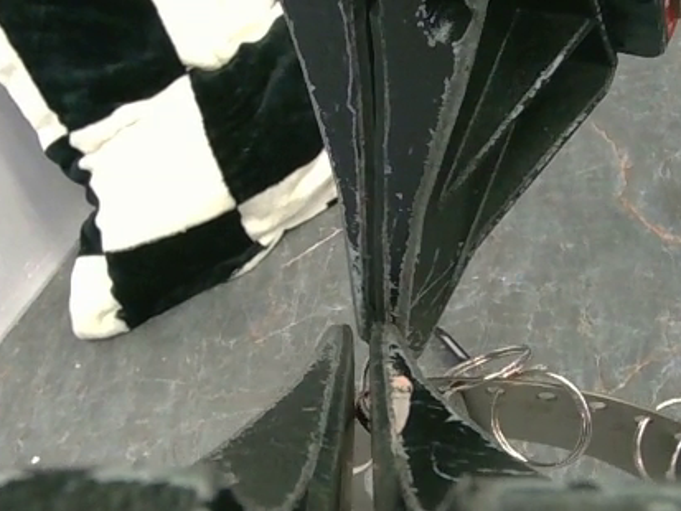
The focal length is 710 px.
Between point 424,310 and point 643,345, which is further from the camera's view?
point 643,345

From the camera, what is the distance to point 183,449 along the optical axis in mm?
579

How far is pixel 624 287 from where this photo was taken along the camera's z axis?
21.35 inches

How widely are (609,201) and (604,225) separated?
0.091 feet

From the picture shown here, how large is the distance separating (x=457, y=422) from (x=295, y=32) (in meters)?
0.071

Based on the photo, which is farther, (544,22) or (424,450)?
(544,22)

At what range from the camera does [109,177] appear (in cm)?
67.2

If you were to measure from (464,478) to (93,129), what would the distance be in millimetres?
667

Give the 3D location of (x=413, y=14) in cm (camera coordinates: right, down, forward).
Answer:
(1.1, -3.7, 10.7)

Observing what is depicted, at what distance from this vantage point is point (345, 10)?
0.114 m

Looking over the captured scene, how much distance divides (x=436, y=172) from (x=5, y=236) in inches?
30.47

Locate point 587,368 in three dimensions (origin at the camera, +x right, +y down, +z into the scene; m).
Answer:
(0.178, 0.081, 0.505)

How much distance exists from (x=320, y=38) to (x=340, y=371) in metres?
0.056

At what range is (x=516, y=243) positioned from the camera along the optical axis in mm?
610

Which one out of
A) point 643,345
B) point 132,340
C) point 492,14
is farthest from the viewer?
point 132,340

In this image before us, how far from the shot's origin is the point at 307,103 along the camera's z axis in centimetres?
67.4

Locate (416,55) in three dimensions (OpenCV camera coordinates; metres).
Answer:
(0.012, -0.032, 0.112)

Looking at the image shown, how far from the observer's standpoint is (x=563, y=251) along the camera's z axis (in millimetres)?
587

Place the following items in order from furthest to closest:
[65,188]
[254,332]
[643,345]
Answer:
[65,188] → [254,332] → [643,345]

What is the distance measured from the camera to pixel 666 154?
62.2 centimetres

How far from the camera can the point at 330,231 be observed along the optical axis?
2.300ft

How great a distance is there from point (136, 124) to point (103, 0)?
11.3cm

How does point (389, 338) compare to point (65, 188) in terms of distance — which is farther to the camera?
point (65, 188)
